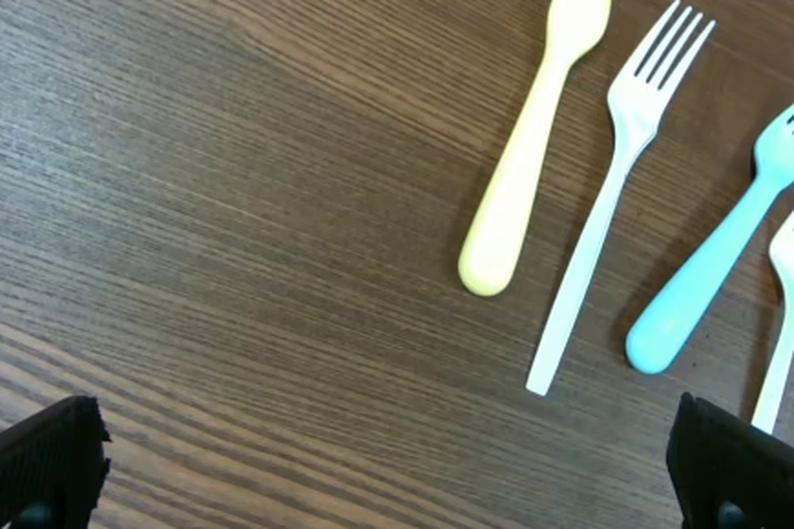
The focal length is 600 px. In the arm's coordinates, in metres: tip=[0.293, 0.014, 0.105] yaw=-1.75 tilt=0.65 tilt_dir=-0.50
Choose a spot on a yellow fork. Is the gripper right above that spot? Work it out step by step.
Yellow fork: at (532, 124)
Going straight down, the gripper lands at: (309, 361)
Error right in the image ≈ 0.086 m
Error up in the image ≈ 0.092 m
Image right, in the arm's axes = (cos(yaw), sin(yaw)) = (cos(-1.75), sin(-1.75)) = (-0.178, -0.984)
Image up, in the arm's axes = (-sin(yaw), cos(yaw)) = (0.984, -0.178)
Move = error right * image right + error up * image up = 0.086 * (-0.178, -0.984) + 0.092 * (0.984, -0.178) = (0.075, -0.101) m
Target = tip + move = (0.293, 0.014) + (0.075, -0.101) = (0.368, -0.087) m
Distance to move = sqrt(0.075^2 + (-0.101)^2) = 0.126 m
Lined up (within 0.02 m)? 0.126 >= 0.02, so no
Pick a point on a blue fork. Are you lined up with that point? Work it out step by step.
Blue fork: at (736, 234)
Going straight down, the gripper lands at: (309, 361)
Error right in the image ≈ 0.181 m
Error up in the image ≈ 0.051 m
Image right, in the arm's axes = (cos(yaw), sin(yaw)) = (cos(-1.75), sin(-1.75)) = (-0.178, -0.984)
Image up, in the arm's axes = (-sin(yaw), cos(yaw)) = (0.984, -0.178)
Move = error right * image right + error up * image up = 0.181 * (-0.178, -0.984) + 0.051 * (0.984, -0.178) = (0.018, -0.187) m
Target = tip + move = (0.293, 0.014) + (0.018, -0.187) = (0.311, -0.173) m
Distance to move = sqrt(0.018^2 + (-0.187)^2) = 0.188 m
Lined up (within 0.02 m)? 0.188 >= 0.02, so no
